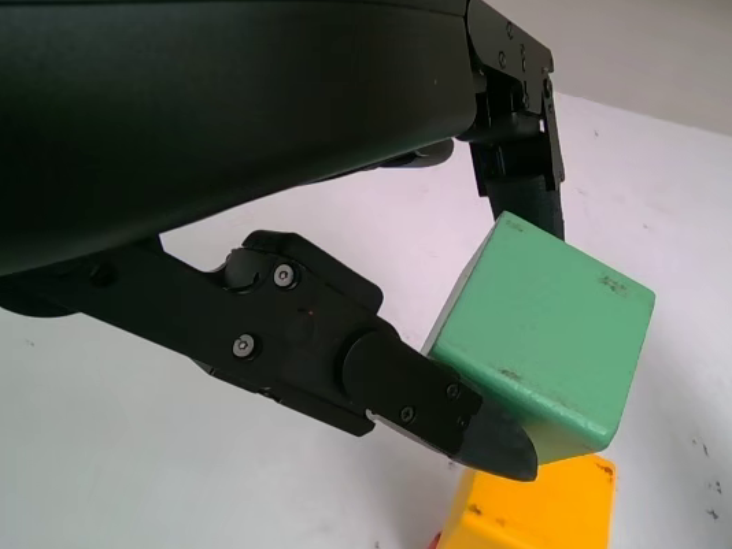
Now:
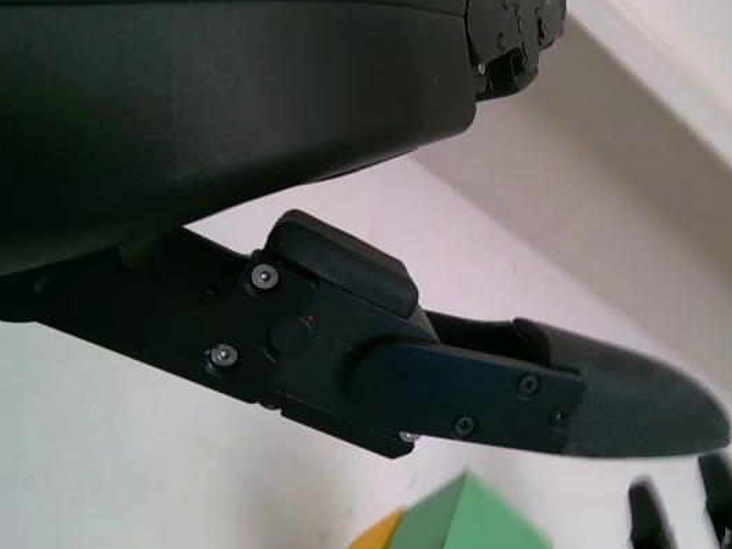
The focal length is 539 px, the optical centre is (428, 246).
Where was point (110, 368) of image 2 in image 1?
[191, 376]
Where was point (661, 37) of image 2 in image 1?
out of view
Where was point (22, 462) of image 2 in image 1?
[127, 483]
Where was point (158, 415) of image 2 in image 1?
[248, 409]
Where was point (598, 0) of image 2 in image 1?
out of view
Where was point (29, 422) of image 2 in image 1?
[126, 445]
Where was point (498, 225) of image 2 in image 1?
[581, 116]
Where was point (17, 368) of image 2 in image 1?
[104, 397]
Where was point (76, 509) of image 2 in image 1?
[187, 519]
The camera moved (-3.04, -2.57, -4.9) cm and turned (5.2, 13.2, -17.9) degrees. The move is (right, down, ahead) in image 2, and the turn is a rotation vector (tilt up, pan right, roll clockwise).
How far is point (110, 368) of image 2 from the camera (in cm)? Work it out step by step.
Same point in image 1: (191, 376)
Lens distortion: small
Without the rotation = (191, 376) rotated by (-5.2, -13.2, 17.9) degrees = (-28, 337)
Shift in x = -28 - 110 = -138 px
Pixels from centre = -28 - 428 = -456 px
Depth = (focal length * move right - pixels from centre * move ahead) / shift = (539 * (-3.04) - (-456) * (-4.9)) / (-138) = (-1638.56 - 2234.4) / (-138) = -3872.96 / (-138) = 28.1 cm
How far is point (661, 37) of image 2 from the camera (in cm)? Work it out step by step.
Same point in image 1: out of view, so can't triangulate
Depth ~ 52.5 cm
